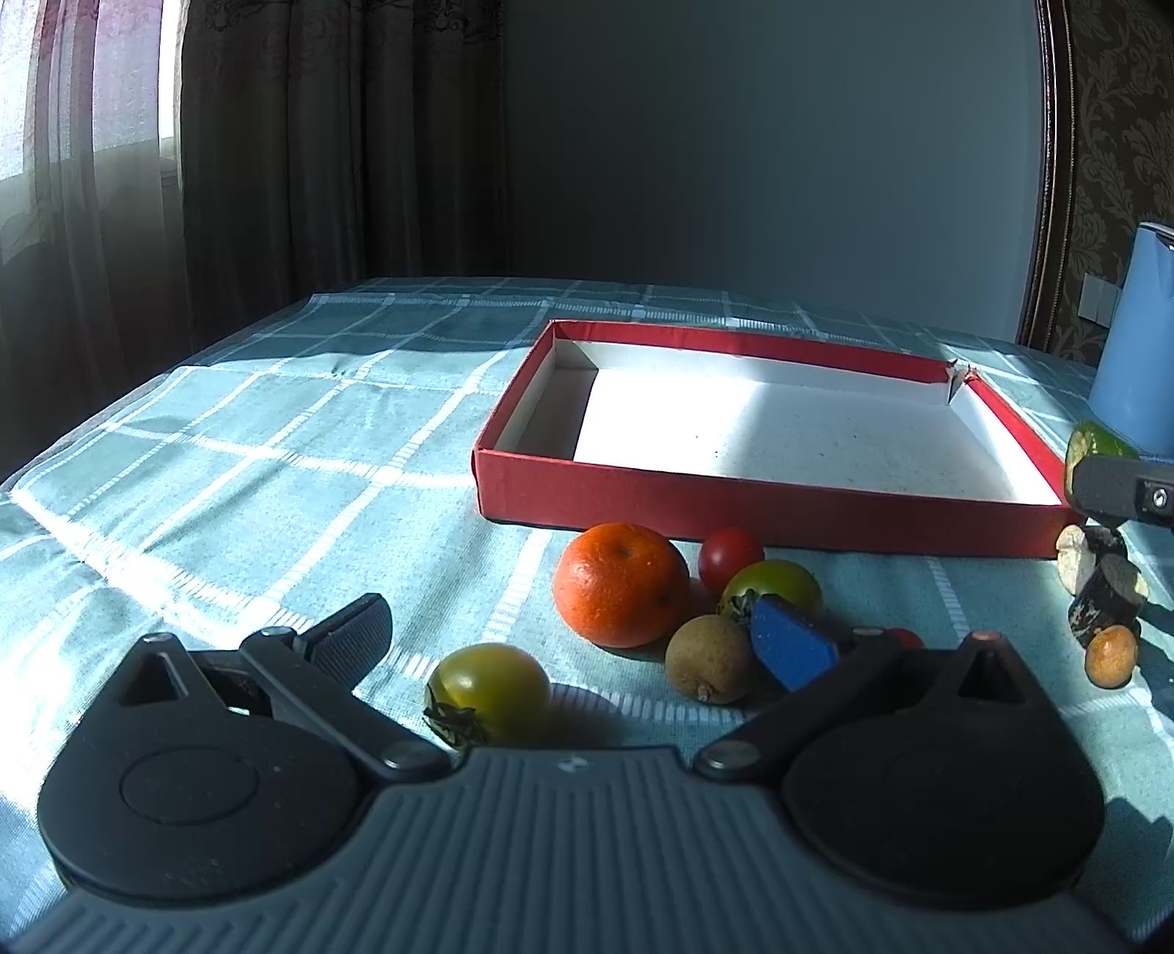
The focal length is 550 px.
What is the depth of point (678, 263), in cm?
118.7
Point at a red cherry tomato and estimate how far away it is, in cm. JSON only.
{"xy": [731, 558], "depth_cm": 18.9}
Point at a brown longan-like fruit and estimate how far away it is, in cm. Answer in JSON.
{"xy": [709, 657], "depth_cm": 14.7}
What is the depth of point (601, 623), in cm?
16.6
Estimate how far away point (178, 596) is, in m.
0.179
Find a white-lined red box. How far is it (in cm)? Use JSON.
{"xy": [734, 507], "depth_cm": 21.0}
